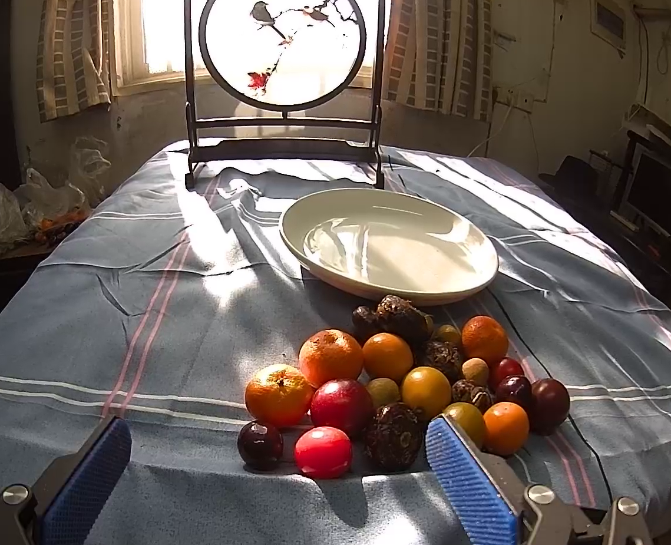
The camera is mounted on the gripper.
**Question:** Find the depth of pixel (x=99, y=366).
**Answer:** 0.238m

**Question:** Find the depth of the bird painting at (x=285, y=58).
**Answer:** 0.573m

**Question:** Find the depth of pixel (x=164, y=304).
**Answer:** 0.316m

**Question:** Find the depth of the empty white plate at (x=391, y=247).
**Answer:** 0.442m

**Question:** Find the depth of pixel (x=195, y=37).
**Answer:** 0.501m

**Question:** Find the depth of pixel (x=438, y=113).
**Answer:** 1.276m

